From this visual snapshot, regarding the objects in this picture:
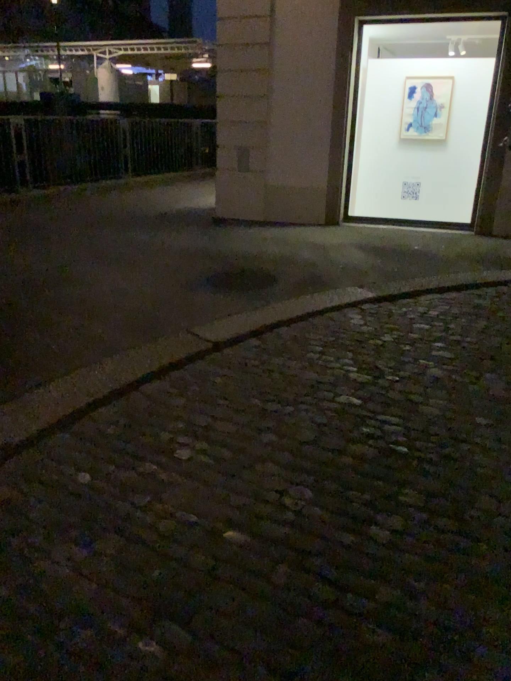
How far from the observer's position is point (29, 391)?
9.29ft

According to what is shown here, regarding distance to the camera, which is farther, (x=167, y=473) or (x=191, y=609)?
(x=167, y=473)

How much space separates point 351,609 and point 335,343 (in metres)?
2.03

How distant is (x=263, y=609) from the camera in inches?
63.0

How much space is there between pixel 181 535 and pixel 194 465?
0.42 metres

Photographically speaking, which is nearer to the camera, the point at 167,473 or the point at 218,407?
the point at 167,473

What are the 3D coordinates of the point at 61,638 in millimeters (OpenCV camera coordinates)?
(-526, 831, 1530)

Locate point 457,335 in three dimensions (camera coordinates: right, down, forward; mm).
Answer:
(1276, 14, 3529)

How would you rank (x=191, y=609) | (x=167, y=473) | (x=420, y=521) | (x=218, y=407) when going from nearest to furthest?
(x=191, y=609)
(x=420, y=521)
(x=167, y=473)
(x=218, y=407)

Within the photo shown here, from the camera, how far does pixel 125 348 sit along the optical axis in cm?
334

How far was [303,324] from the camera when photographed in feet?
12.4

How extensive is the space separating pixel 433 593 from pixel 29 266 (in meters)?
4.15

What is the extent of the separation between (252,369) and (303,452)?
0.86 metres

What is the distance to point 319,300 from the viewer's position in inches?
165

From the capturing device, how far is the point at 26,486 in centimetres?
220

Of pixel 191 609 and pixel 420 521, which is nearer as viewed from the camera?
pixel 191 609

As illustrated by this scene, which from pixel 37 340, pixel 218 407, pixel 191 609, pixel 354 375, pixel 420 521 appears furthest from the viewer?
pixel 37 340

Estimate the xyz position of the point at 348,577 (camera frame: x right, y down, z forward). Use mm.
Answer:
(286, 742, 1708)

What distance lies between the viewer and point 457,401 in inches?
107

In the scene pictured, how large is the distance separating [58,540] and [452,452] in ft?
5.12

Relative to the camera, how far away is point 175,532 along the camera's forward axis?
1.93 meters

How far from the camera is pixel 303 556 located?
180cm

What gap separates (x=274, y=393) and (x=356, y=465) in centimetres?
72
